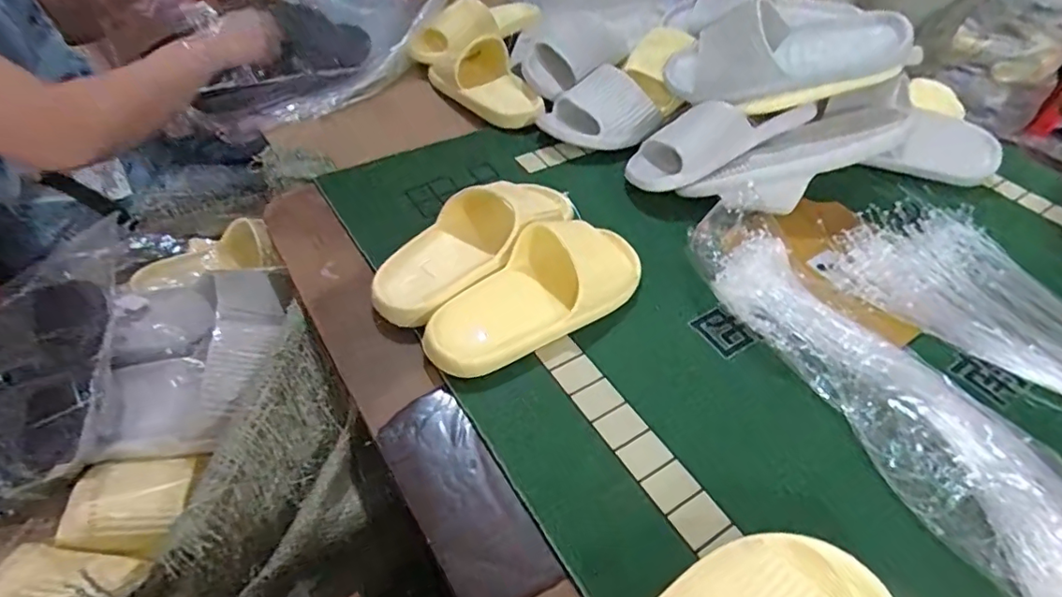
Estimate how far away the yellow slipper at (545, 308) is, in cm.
53.4
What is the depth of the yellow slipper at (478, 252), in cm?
58.0
